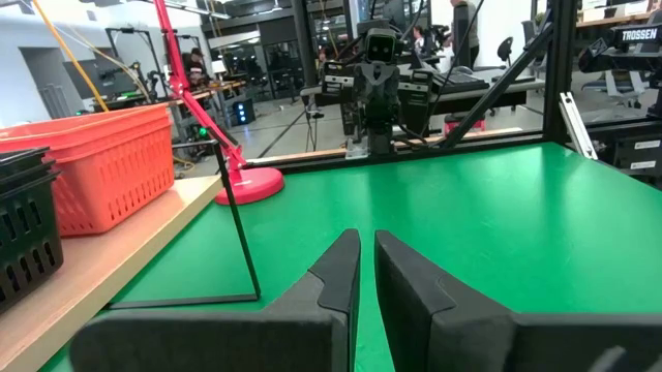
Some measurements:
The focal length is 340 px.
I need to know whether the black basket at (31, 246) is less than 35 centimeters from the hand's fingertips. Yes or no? yes
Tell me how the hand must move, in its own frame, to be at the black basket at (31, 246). 16.1 centimeters to the left, then 2.8 centimeters down, then 4.9 centimeters forward
